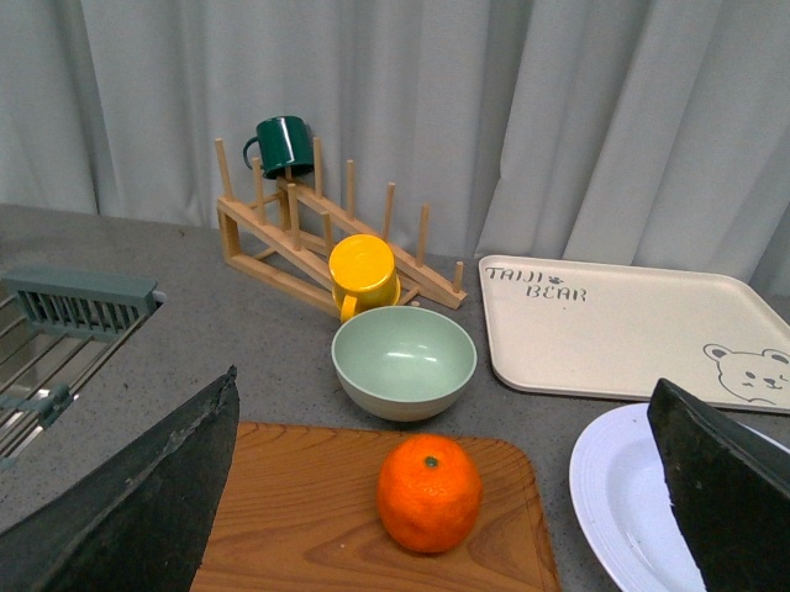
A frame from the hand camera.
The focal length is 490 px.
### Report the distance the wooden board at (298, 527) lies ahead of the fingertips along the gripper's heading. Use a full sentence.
Moving straight along its axis, the tool tip reaches the level of the wooden board at (298, 527) after 15.3 cm.

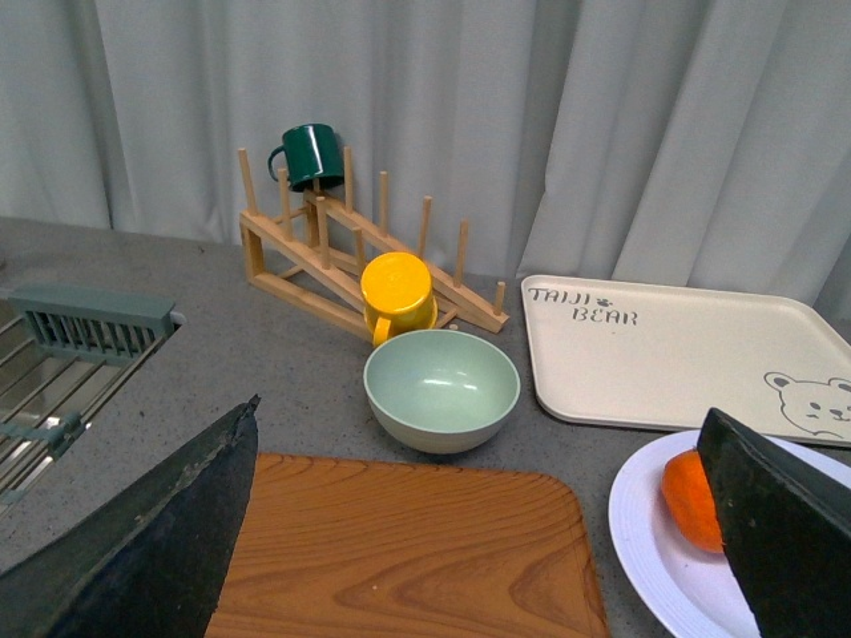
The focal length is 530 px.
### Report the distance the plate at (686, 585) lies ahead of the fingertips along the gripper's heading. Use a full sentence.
Moving straight along its axis, the tool tip reaches the level of the plate at (686, 585) after 15.2 cm.

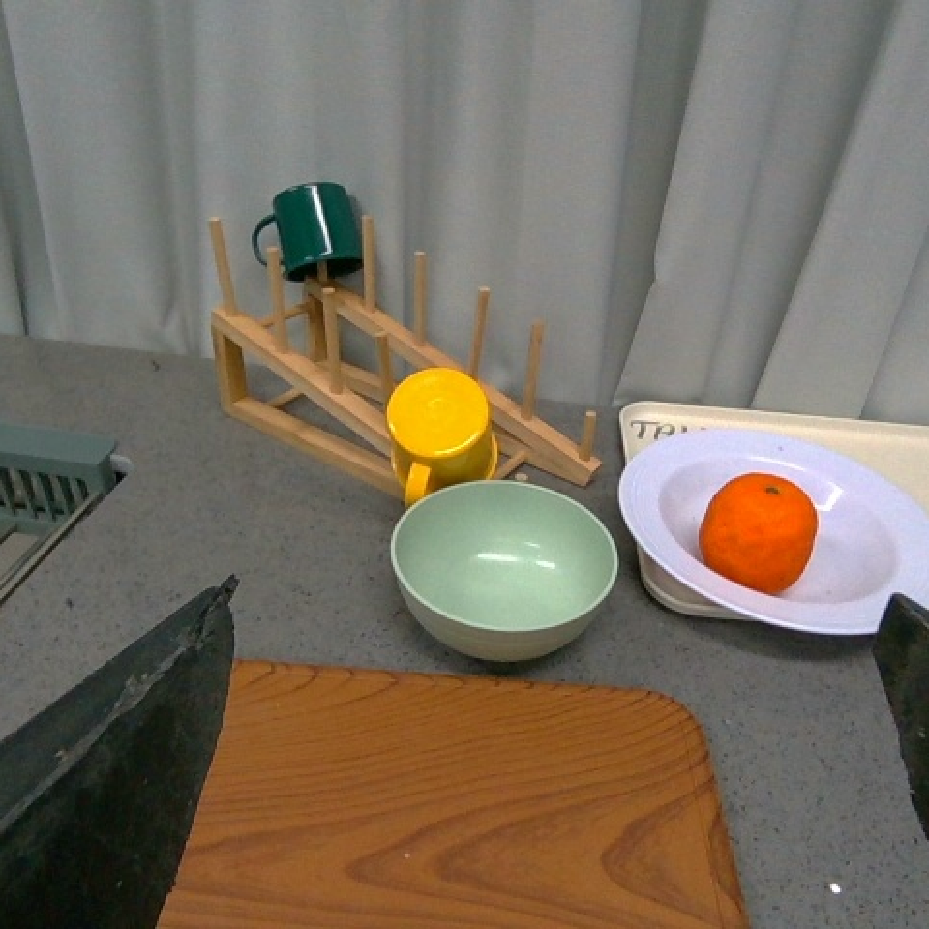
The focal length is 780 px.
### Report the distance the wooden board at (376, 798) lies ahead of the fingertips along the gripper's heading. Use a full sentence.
Moving straight along its axis, the tool tip reaches the level of the wooden board at (376, 798) after 16.9 cm.

